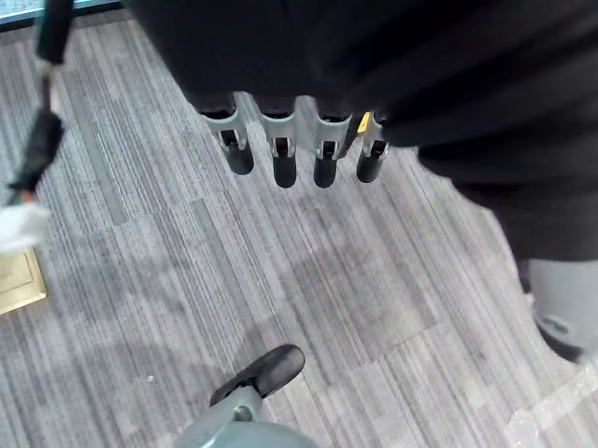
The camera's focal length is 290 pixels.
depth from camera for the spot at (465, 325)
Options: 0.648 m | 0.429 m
0.648 m
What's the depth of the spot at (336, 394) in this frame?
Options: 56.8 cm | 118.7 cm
56.8 cm
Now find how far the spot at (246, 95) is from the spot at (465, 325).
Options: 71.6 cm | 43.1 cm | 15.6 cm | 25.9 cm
71.6 cm
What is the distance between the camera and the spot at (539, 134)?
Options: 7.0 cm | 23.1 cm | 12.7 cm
7.0 cm
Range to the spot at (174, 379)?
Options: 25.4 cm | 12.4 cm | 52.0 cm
52.0 cm
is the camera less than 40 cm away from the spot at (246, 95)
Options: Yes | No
No
